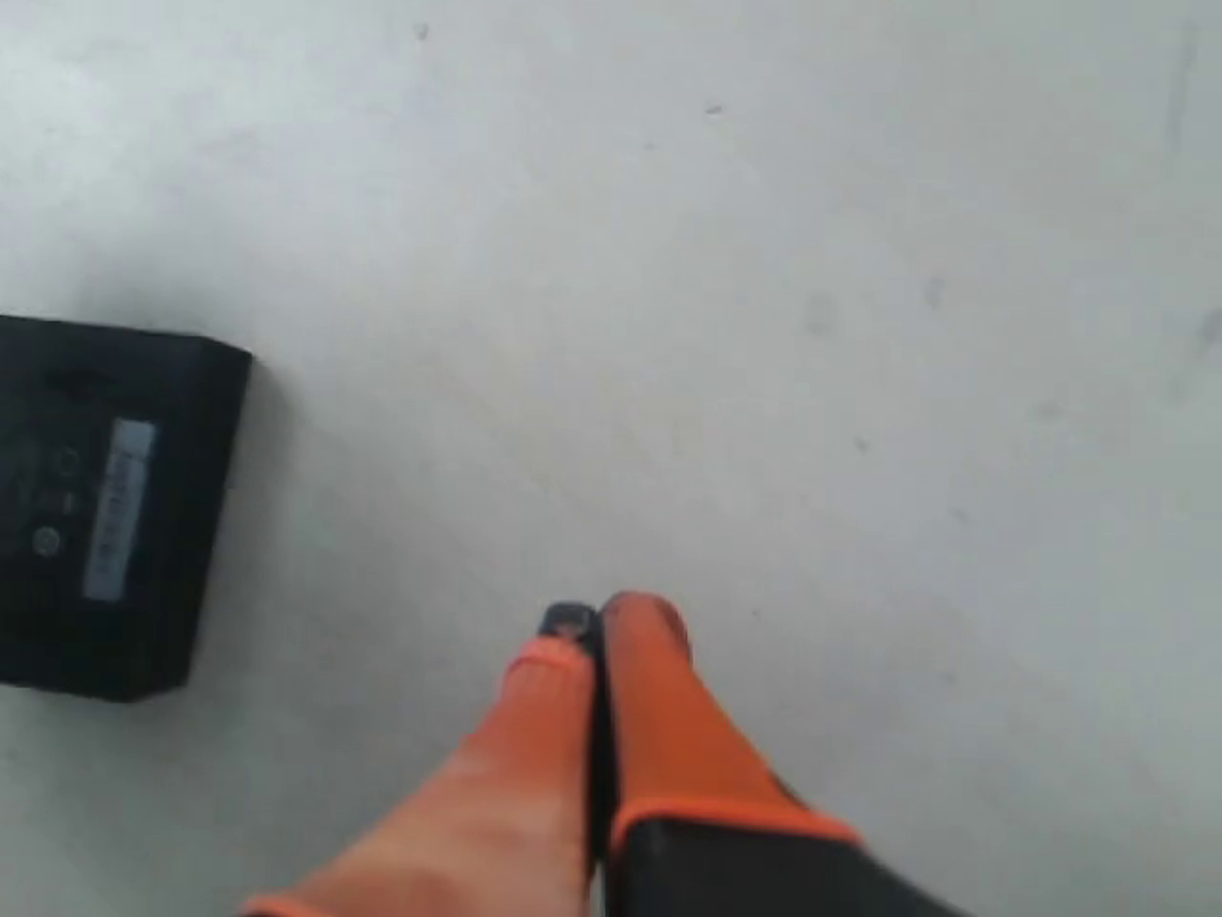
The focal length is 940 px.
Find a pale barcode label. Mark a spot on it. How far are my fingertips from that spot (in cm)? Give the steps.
Where the fingertips would meet: pixel (604, 673), depth ~ 12.0 cm
Pale barcode label: pixel (134, 438), depth ~ 20.1 cm
Ahead = object depth - fingertip depth = 20.1 - 12.0 = 8.1 cm
Right of the fingertips ~ -10.0 cm
Down from the fingertips ~ -2.9 cm
Total distance = sqrt(ahead**2 + right**2 + down**2) = sqrt(8.1**2 + (-10.0)**2 + (-2.9)**2) = 13.2 cm
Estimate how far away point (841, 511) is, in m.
0.22
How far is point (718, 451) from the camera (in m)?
0.22
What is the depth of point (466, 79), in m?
0.24
